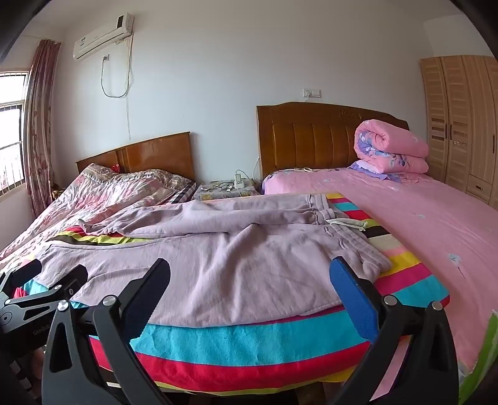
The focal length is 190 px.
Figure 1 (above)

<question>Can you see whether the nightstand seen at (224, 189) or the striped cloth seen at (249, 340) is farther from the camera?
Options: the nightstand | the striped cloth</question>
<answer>the nightstand</answer>
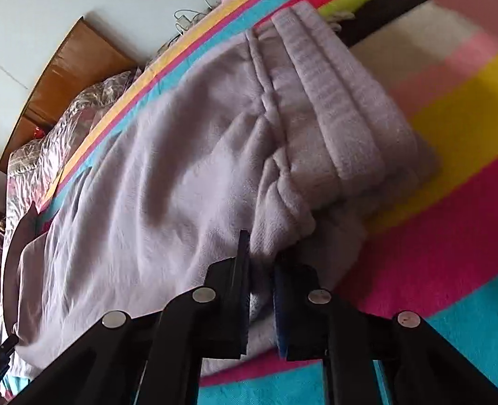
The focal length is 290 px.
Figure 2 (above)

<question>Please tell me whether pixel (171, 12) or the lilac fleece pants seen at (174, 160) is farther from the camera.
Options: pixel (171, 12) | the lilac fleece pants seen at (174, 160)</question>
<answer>pixel (171, 12)</answer>
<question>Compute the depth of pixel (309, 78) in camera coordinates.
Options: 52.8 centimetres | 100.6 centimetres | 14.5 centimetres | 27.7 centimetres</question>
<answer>14.5 centimetres</answer>
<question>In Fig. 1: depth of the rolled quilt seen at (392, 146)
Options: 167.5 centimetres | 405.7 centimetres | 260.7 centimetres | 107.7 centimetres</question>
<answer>107.7 centimetres</answer>
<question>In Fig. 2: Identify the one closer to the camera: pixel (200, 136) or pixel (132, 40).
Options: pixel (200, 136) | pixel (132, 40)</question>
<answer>pixel (200, 136)</answer>
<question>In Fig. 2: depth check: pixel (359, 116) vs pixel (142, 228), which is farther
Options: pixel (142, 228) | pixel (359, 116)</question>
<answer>pixel (142, 228)</answer>
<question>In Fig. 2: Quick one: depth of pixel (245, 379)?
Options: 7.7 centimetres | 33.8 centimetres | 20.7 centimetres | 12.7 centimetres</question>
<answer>12.7 centimetres</answer>
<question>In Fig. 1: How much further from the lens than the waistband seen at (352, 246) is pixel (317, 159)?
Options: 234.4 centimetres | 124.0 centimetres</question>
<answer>124.0 centimetres</answer>
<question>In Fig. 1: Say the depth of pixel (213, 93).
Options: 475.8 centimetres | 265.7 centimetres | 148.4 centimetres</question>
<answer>148.4 centimetres</answer>
